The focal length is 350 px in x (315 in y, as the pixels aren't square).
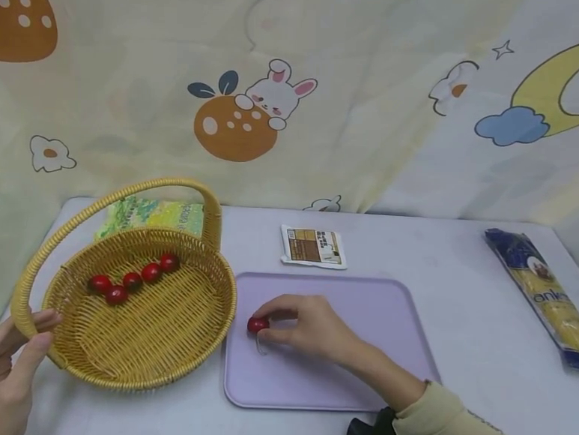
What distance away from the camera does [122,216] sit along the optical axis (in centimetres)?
61.4

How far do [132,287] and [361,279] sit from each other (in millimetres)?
384

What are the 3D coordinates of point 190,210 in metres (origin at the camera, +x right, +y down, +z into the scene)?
(-0.189, -0.015, 0.650)

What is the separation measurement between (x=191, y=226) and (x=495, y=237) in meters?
0.574

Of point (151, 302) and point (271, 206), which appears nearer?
point (151, 302)

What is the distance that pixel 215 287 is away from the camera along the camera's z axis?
0.562 metres

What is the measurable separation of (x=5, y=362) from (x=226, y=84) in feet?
1.495

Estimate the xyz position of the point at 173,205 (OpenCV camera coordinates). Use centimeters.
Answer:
(-22.3, -2.5, 65.0)

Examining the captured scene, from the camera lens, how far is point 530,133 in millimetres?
603

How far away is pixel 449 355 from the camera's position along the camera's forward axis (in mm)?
561

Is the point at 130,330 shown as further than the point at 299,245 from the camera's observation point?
No

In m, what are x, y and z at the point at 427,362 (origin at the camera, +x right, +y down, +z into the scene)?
(0.195, 0.230, 0.544)

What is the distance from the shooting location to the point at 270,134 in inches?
20.99

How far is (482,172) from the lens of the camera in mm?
677

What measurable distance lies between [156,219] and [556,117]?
0.671 metres

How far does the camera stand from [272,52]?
434mm

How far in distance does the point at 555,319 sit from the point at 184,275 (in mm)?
598

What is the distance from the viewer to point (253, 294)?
58.1cm

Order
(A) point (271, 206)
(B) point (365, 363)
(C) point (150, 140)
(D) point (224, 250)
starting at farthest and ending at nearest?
(A) point (271, 206), (D) point (224, 250), (C) point (150, 140), (B) point (365, 363)

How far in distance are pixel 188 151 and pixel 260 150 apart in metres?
0.123

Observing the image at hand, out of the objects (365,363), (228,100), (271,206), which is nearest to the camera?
(365,363)

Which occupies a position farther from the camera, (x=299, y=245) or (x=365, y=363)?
(x=299, y=245)

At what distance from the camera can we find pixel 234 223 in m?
0.681
